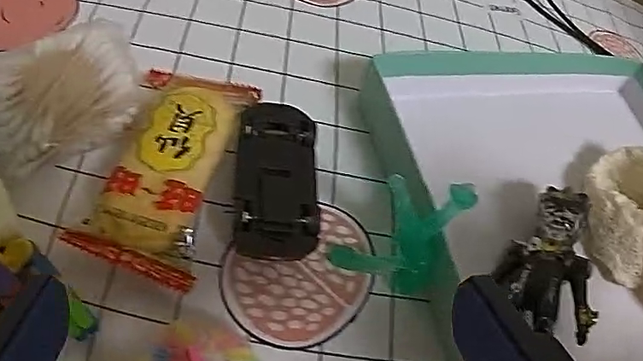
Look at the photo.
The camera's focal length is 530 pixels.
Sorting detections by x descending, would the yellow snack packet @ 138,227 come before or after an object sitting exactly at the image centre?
after
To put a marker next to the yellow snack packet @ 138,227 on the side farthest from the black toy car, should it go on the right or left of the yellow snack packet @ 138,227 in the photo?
left
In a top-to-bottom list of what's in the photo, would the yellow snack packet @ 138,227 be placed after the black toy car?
yes
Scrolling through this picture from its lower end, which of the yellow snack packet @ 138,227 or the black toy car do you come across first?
the yellow snack packet
